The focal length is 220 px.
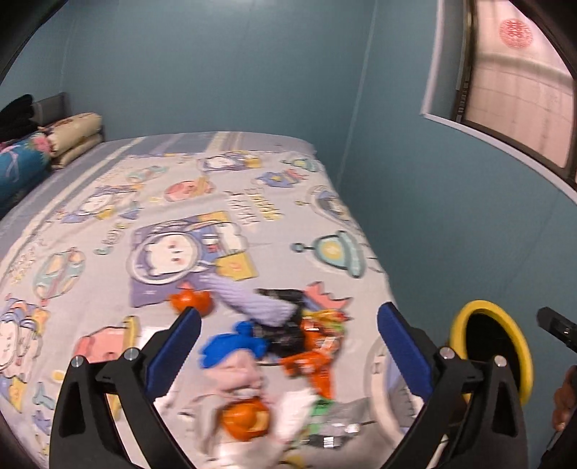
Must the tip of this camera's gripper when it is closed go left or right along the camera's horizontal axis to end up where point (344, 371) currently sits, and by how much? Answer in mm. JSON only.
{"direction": "right", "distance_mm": 82}

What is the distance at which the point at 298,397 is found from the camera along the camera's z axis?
8.71 inches

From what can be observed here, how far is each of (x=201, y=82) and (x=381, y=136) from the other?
1.258m

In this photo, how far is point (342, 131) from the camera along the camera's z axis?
148.6 centimetres

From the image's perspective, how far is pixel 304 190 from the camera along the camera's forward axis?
0.725 metres

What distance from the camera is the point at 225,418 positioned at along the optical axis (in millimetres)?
186

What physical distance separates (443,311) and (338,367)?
56.0cm

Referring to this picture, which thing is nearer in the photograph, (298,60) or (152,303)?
(152,303)

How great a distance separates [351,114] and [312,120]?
30.6 cm

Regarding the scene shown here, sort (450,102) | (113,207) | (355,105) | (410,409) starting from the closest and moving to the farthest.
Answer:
(410,409) → (113,207) → (450,102) → (355,105)

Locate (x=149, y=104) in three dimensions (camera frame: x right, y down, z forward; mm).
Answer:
(-1048, -1063, 1175)

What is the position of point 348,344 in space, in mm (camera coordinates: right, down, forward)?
(95, 157, 317)

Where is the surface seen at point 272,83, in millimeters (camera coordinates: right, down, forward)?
(-111, -1108, 1231)

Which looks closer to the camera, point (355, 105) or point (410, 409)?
point (410, 409)

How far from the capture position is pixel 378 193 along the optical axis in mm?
1114

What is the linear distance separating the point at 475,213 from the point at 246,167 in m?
0.825

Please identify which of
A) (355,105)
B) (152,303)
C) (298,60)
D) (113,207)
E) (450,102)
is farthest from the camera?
(355,105)

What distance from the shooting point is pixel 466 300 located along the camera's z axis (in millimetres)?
503

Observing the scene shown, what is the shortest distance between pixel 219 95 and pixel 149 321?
5.023ft

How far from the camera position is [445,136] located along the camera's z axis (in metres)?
0.590

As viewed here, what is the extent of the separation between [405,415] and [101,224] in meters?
0.787

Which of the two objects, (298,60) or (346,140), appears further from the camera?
(346,140)

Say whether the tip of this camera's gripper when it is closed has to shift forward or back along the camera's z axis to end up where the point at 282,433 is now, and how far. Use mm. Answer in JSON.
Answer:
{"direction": "forward", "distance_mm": 46}

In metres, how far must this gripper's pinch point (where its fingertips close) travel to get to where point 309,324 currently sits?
0.203

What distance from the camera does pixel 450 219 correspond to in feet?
1.985

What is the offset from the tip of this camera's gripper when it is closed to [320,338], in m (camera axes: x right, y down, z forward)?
(0.044, 0.093, 0.151)

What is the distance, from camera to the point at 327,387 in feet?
0.784
